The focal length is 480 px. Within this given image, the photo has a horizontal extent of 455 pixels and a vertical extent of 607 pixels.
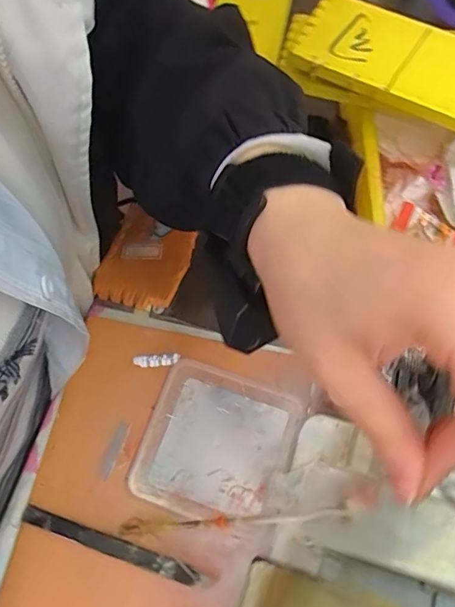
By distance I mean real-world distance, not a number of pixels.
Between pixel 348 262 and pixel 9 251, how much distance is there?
156 mm

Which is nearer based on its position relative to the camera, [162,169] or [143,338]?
[162,169]

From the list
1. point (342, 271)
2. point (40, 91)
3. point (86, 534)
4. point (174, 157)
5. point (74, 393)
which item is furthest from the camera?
point (74, 393)

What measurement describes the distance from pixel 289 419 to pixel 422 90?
26.2 centimetres

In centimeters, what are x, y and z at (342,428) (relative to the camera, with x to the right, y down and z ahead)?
(8.3, 9.0, 34.6)

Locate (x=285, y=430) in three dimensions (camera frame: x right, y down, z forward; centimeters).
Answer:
(4.4, 9.5, 35.9)

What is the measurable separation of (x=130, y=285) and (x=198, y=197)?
0.176 meters

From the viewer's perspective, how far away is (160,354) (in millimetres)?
380

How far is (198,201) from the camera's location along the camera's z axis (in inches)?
9.52

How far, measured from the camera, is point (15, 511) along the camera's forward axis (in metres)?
0.335

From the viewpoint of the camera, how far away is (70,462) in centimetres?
34.8

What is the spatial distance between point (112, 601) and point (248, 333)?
0.695 ft

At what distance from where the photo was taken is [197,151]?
235 millimetres

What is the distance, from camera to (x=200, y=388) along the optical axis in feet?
1.216

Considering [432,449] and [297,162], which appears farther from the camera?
[297,162]

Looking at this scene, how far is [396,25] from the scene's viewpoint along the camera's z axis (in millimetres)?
393

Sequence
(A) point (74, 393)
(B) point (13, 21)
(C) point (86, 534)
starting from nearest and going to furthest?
(B) point (13, 21)
(C) point (86, 534)
(A) point (74, 393)

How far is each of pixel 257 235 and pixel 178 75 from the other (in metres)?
0.100

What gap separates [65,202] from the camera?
30.9cm

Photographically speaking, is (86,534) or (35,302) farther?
(86,534)

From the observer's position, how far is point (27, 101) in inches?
8.94

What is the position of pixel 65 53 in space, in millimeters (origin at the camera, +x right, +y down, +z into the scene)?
(-72, -112, 216)

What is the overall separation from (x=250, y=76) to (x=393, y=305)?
0.157 meters
